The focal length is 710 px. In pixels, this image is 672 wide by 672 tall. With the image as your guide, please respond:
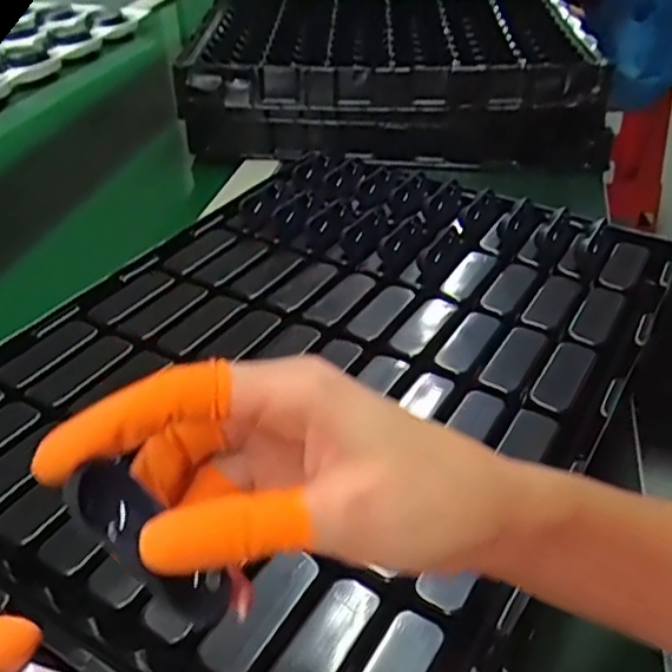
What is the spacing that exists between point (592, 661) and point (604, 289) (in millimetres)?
260

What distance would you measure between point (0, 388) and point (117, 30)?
0.934 m

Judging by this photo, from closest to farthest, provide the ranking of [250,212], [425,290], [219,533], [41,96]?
1. [219,533]
2. [425,290]
3. [250,212]
4. [41,96]

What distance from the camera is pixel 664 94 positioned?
65.06 inches

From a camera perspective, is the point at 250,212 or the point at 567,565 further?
the point at 250,212

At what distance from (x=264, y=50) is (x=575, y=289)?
49.0 centimetres

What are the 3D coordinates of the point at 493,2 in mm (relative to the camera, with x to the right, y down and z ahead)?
(200, -422, 902)

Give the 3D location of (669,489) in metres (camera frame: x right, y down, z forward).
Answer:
(0.695, 0.321, 1.467)

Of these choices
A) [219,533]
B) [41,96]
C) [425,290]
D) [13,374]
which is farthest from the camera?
[41,96]

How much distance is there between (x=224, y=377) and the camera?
21.0cm

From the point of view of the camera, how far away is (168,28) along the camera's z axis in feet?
4.900

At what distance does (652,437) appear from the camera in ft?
4.577

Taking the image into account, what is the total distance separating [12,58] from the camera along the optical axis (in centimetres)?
104.1

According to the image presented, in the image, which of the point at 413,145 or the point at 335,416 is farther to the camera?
the point at 413,145

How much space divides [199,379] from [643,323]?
0.371 m

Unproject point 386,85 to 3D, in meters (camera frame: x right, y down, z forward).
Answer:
(0.052, -0.261, 0.743)

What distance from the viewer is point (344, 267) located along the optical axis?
0.523 m

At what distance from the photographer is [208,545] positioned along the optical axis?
0.650 ft

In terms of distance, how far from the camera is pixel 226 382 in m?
0.210

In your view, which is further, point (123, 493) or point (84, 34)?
point (84, 34)

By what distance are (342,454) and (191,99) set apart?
647mm

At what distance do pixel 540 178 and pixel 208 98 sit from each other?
1.229ft

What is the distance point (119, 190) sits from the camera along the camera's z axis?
31.47 inches
